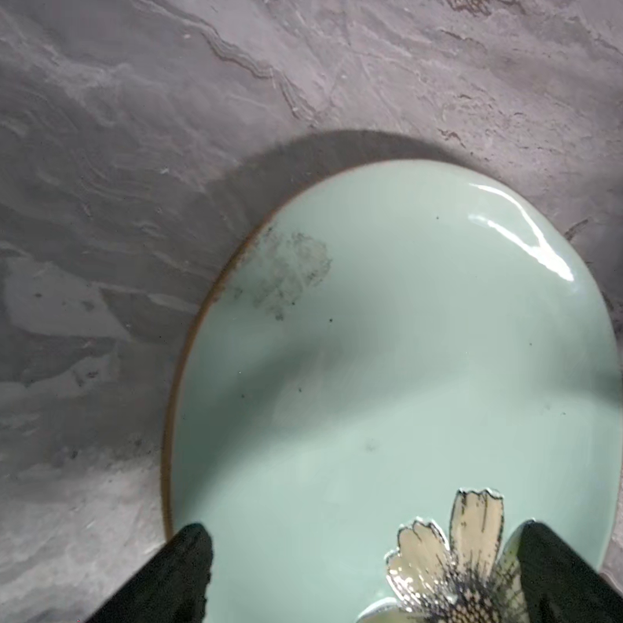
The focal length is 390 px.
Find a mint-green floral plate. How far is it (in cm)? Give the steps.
Pixel: (401, 365)
Edges: (167, 526), (601, 300)
Size in the image = sqrt((601 - 167)^2 + (526 - 300)^2) = 489 px
True size: about 20.5 cm
Depth = focal length * true size / size in the image = 390 * 20.5 / 489 = 16.3 cm
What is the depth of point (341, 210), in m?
0.15
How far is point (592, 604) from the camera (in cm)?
7.0
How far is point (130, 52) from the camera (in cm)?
13.0
